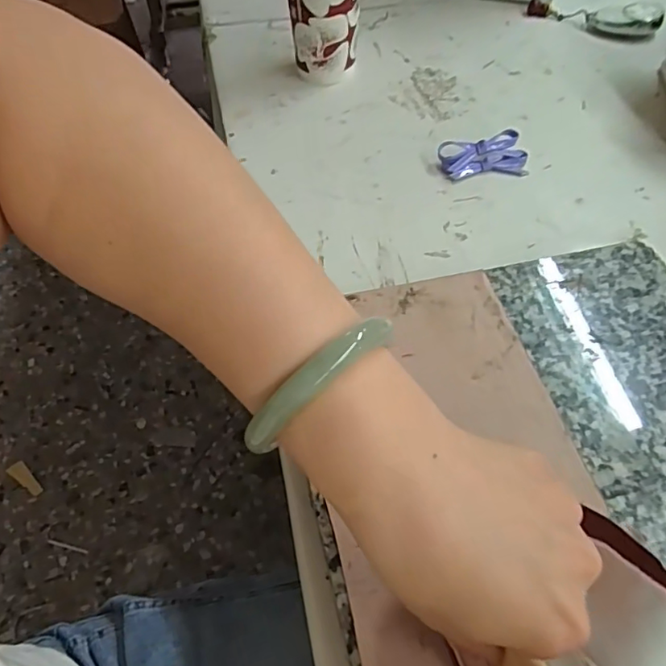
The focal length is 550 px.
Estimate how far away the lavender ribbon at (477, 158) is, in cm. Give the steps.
Opposite edges: (437, 162), (528, 154)
Real span: about 8.1 cm
Span in pixels = sqrt((528 - 437)^2 + (162 - 154)^2) = 91 px
Distance from the camera = focal length * real span / span in pixels = 550 * 8.1 / 91 = 49.0 cm
